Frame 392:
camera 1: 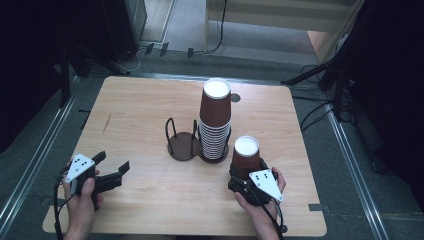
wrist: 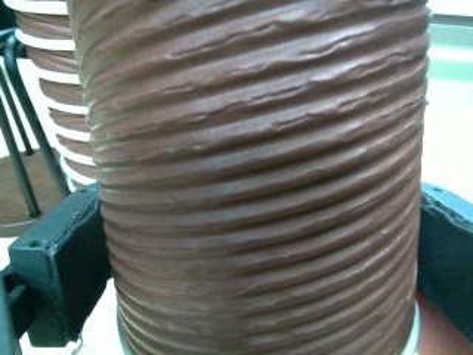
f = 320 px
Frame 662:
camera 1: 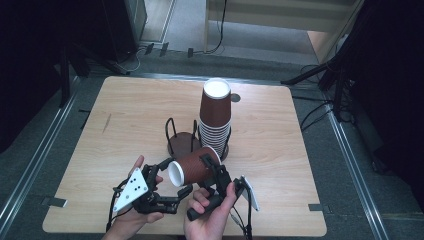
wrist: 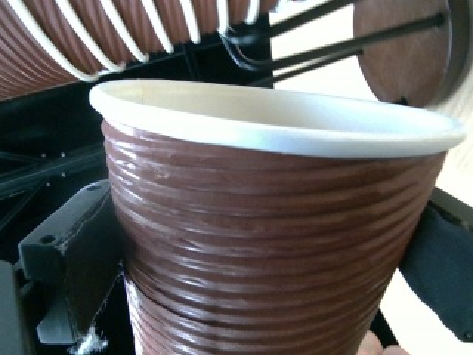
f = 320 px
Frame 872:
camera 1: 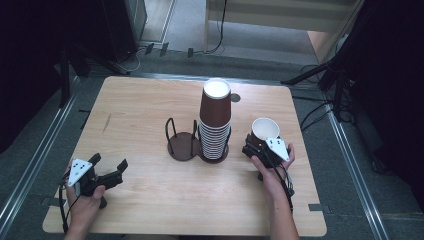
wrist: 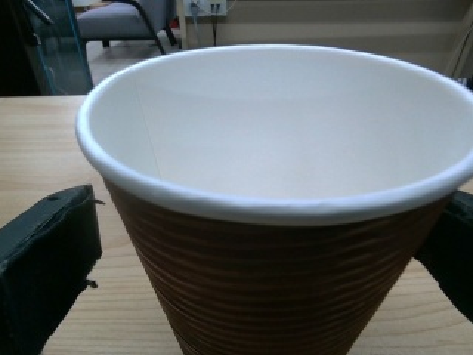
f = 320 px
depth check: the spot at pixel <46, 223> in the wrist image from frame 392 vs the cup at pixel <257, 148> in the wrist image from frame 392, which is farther The spot at pixel <46, 223> in the wrist image from frame 392.
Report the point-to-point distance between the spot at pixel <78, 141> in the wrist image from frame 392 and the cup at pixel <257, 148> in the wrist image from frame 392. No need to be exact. 14 cm.
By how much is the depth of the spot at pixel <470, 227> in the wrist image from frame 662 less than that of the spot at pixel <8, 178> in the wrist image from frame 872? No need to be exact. 17 cm.
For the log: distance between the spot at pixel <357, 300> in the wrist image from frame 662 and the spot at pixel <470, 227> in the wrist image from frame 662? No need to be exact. 3 cm.
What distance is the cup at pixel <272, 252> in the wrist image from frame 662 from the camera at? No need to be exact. 6 cm.
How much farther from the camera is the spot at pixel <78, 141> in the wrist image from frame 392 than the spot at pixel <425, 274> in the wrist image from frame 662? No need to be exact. 8 cm.
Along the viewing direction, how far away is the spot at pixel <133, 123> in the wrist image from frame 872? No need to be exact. 9 cm.
